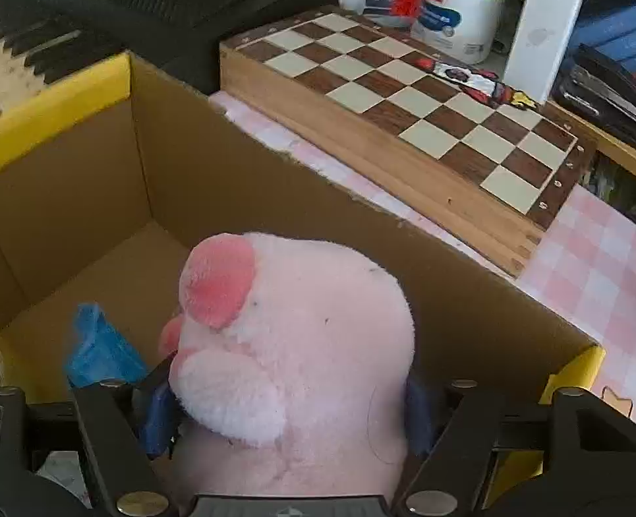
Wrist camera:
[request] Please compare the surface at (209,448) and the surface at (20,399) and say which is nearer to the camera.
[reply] surface at (20,399)
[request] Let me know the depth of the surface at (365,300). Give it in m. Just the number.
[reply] 0.109
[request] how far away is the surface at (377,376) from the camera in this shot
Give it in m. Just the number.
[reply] 0.106
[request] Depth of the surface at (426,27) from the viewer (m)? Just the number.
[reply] 0.454
